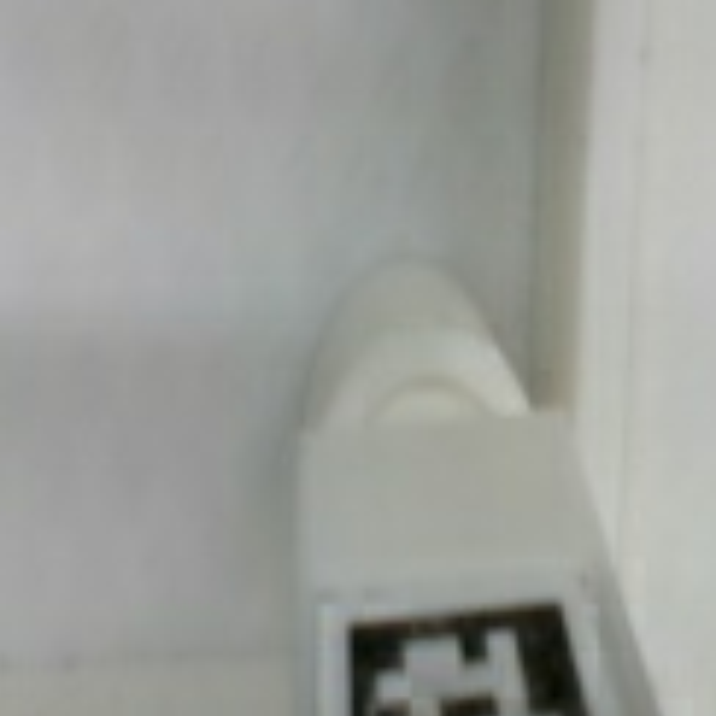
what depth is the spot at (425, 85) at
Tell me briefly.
The depth of the spot at (425, 85) is 14.0 centimetres.
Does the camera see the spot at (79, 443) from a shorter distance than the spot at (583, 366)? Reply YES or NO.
NO
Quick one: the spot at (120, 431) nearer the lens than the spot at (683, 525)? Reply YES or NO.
NO
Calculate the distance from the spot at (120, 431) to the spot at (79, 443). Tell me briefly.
Between the spot at (120, 431) and the spot at (79, 443), the distance is 0.6 centimetres.
